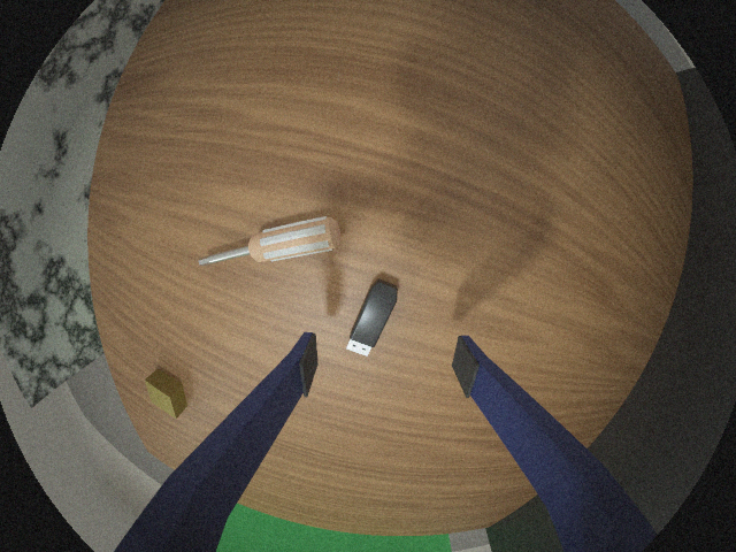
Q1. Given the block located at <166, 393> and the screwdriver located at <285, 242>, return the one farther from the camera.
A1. The block.

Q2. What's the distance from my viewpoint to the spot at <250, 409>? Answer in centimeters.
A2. 6.1 centimeters.

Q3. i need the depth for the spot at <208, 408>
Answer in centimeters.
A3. 17.8 centimeters.

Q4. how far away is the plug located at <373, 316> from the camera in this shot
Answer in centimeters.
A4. 13.4 centimeters.

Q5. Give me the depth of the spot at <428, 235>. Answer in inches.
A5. 5.2 inches.

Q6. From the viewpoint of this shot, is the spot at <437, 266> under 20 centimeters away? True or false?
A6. True.

